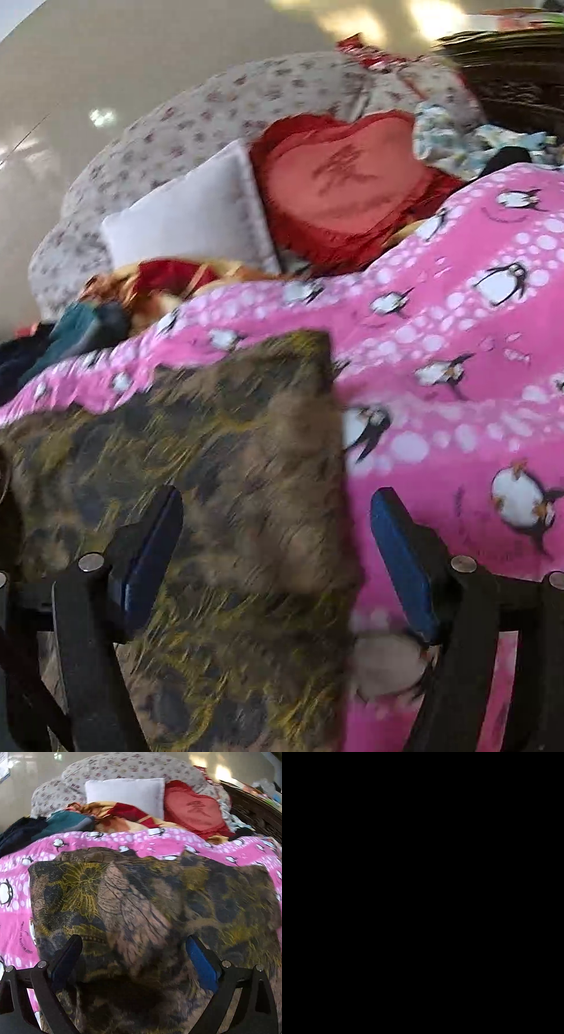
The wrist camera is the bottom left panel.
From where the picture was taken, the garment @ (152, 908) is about 15.2 centimetres away.
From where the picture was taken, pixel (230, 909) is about 16.2 centimetres away.
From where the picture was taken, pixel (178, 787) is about 56.8 centimetres away.
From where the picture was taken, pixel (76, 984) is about 9.9 centimetres away.
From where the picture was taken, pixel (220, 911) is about 16.0 centimetres away.
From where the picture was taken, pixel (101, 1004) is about 9.2 centimetres away.
